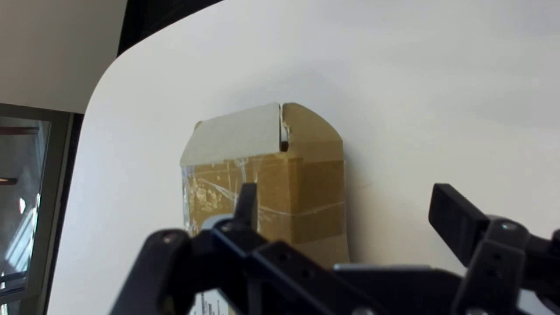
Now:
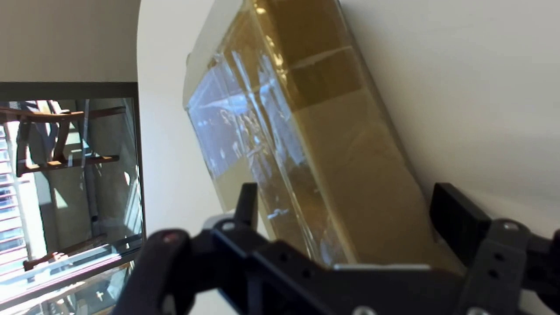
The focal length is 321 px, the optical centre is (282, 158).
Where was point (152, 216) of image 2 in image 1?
[61, 267]
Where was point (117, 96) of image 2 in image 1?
[34, 118]
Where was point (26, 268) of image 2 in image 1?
out of view
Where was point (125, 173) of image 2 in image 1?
[20, 200]
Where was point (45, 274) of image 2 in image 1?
out of view
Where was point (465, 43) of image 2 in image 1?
hidden
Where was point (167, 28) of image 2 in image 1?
[113, 113]
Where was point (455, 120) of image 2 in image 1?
hidden
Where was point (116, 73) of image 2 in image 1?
[39, 99]
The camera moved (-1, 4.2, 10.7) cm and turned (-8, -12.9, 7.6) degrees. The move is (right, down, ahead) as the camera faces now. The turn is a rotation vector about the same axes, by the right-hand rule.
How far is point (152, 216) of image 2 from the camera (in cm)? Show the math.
Same point in image 1: (61, 267)
Lens distortion: small
Without the rotation = (61, 267) rotated by (8, 12.9, -7.6) degrees = (171, 230)
Shift in x = 171 − 152 = 19 px
Pixels from centre = 171 − 282 = -111 px
Depth = (focal length × move right − pixels from centre × move ahead) / shift = (321 × (-1) − (-111) × 10.7) / 19 = (-321 − (-1187.7)) / 19 = 866.7 / 19 = 45.6 cm
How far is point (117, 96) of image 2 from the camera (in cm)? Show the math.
Same point in image 1: (34, 118)
Lens distortion: small
Without the rotation = (34, 118) rotated by (8, 12.9, -7.6) degrees = (125, 105)
Shift in y = 105 − 96 = 9 px, too small to triangulate
Depth by eye ≈ 194.5 cm
